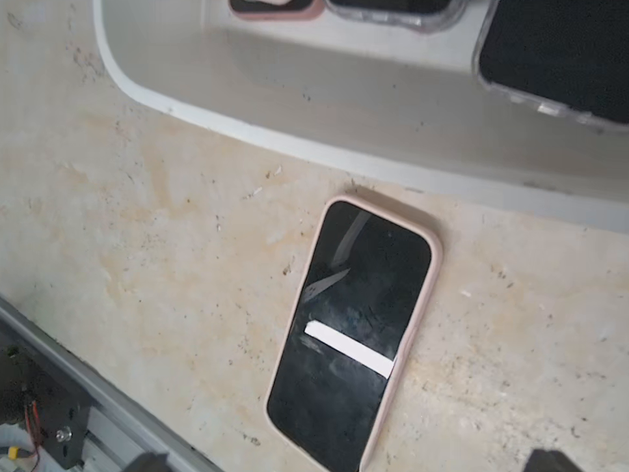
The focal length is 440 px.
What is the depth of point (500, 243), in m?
0.219
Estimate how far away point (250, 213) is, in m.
0.298
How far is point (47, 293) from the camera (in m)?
0.415
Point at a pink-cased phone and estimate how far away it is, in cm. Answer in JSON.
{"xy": [398, 220], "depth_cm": 23.8}
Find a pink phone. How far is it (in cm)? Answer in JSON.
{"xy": [367, 282], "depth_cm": 24.8}
